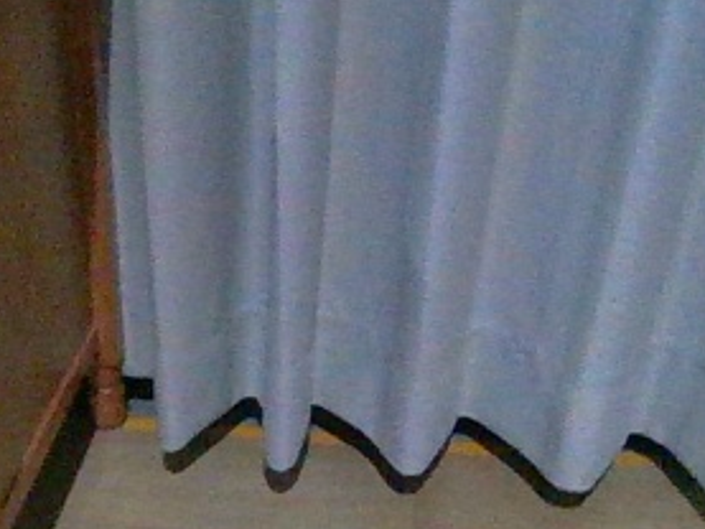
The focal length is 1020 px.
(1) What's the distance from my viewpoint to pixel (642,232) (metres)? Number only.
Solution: 0.811
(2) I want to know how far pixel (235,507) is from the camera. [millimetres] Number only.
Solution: 924
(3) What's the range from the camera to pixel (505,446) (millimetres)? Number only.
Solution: 1041
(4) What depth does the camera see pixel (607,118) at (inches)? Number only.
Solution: 31.8
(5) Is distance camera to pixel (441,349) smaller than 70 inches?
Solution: Yes
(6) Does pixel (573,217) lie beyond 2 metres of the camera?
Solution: No
